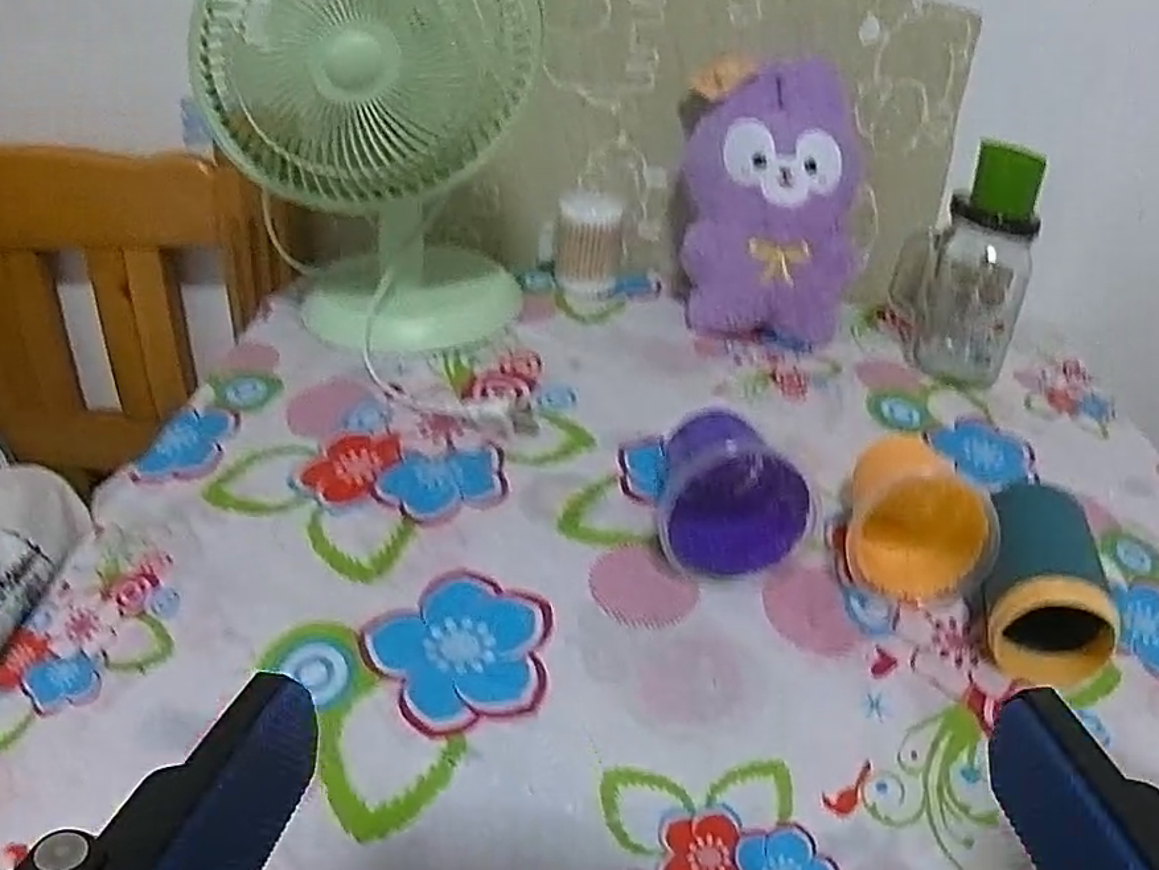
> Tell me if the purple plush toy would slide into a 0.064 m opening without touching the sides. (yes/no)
no
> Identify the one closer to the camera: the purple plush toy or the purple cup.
the purple cup
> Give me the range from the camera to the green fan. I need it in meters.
0.392 m
